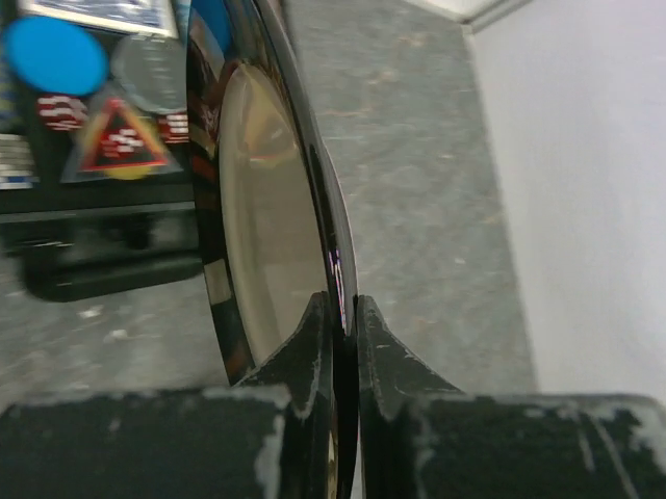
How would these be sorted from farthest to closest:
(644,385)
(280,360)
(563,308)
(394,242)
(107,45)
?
(563,308), (644,385), (394,242), (107,45), (280,360)

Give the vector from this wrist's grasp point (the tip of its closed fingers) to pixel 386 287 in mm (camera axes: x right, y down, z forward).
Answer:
(56, 25, 371)

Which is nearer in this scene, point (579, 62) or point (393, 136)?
point (393, 136)

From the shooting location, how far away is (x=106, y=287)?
0.33 m

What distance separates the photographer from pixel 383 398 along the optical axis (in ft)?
0.23

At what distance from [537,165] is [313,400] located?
2.404 ft

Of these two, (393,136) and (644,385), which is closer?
(393,136)

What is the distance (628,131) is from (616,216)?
0.12m

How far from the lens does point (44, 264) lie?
0.933ft

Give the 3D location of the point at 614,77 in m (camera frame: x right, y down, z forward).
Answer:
(0.396, -0.242, 0.606)

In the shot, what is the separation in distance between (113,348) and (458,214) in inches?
18.31

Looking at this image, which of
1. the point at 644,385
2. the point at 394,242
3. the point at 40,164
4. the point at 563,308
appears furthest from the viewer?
the point at 563,308

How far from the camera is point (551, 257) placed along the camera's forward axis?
70.3 centimetres

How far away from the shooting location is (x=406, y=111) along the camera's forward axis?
0.59 meters

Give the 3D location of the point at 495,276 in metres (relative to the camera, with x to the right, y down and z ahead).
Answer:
(0.247, 0.040, 0.669)

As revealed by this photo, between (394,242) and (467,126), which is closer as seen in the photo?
(394,242)

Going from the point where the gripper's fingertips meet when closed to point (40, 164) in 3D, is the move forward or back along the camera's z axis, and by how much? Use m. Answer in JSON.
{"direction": "forward", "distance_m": 0.126}

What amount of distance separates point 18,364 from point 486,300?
0.55 m

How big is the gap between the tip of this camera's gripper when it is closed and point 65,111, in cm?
24.2

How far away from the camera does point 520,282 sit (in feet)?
2.35

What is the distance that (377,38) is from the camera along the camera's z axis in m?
0.57

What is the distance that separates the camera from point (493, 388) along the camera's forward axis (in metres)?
0.62

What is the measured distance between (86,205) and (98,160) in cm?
3.1

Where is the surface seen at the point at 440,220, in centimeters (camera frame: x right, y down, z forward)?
(14.6, -3.9, 60.3)

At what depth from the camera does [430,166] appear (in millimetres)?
605

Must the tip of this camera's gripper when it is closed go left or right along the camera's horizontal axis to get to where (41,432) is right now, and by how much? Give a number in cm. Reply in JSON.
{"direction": "left", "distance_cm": 2.8}

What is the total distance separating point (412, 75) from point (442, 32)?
4.95 inches
